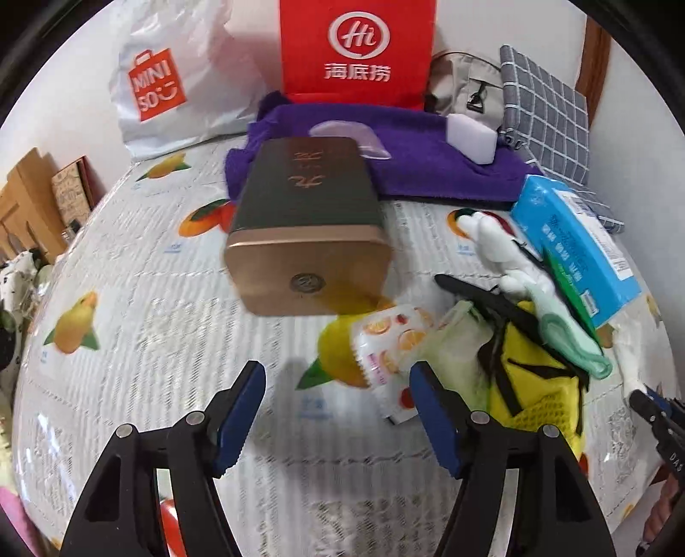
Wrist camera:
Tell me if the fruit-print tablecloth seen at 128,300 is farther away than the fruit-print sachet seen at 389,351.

yes

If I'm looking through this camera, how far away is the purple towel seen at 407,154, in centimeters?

Somewhere near 28.2 cm.

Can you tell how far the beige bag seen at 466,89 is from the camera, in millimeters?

Depth: 302 mm.

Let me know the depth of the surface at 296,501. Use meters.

Somewhere near 0.100 m.

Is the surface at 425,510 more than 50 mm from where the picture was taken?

yes

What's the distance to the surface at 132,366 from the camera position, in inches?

The camera is 5.2 in from the surface at 132,366.

